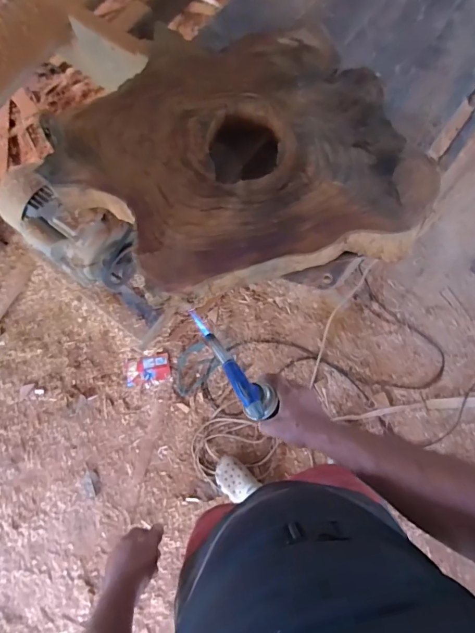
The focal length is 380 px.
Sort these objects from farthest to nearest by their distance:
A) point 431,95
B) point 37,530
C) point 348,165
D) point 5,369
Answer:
point 5,369
point 37,530
point 431,95
point 348,165

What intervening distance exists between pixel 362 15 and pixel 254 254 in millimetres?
721

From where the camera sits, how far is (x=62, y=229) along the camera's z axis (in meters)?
1.144

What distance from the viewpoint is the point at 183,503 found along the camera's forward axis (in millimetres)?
1338

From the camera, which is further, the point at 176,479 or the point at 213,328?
the point at 213,328

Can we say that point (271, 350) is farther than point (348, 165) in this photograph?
Yes

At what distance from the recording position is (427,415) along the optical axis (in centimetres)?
143.4

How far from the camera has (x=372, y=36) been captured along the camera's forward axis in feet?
2.978

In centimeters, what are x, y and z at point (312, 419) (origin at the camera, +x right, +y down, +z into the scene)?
(11.1, 15.2, 55.9)

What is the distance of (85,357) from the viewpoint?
148.3 centimetres

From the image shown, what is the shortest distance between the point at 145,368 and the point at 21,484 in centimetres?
58.4

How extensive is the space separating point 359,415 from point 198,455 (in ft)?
2.032

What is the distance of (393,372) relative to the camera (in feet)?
4.845

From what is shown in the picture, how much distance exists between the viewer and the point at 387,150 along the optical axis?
73.4 cm

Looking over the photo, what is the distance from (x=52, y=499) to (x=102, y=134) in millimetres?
1228

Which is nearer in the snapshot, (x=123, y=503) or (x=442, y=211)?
(x=123, y=503)

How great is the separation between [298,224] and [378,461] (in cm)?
41.3

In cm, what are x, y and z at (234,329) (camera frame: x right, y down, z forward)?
(-1.2, 5.4, 152.7)

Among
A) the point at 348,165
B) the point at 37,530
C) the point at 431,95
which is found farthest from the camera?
the point at 37,530

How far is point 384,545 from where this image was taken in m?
0.342

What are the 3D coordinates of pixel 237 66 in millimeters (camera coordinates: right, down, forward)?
(1, -512, 775)

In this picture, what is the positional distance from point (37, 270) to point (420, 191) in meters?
1.435

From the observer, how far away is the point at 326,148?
0.736 metres
